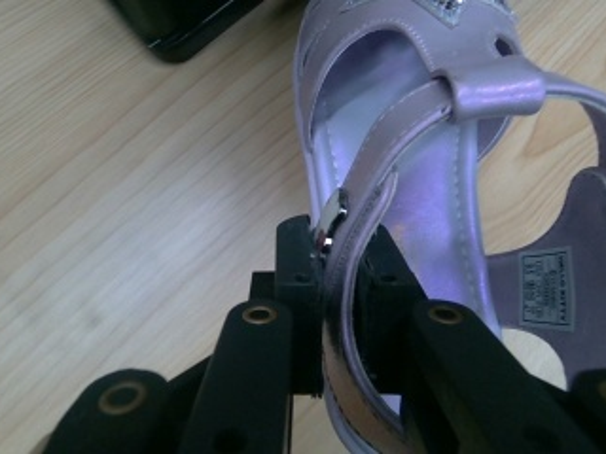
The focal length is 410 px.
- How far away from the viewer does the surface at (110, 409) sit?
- 5.4 cm.
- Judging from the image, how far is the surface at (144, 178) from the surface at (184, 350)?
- 7.5 cm.
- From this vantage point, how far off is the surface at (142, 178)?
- 17.5 cm.
